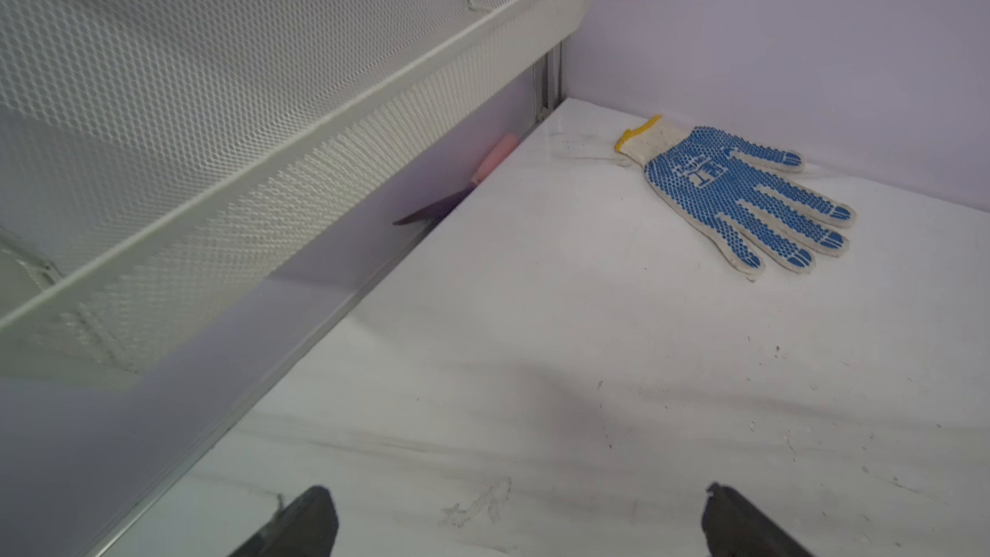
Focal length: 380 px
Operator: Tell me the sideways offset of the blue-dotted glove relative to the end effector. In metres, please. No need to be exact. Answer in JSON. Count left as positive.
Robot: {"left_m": -0.19}
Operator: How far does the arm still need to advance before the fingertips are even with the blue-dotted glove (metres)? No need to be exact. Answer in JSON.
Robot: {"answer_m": 0.29}
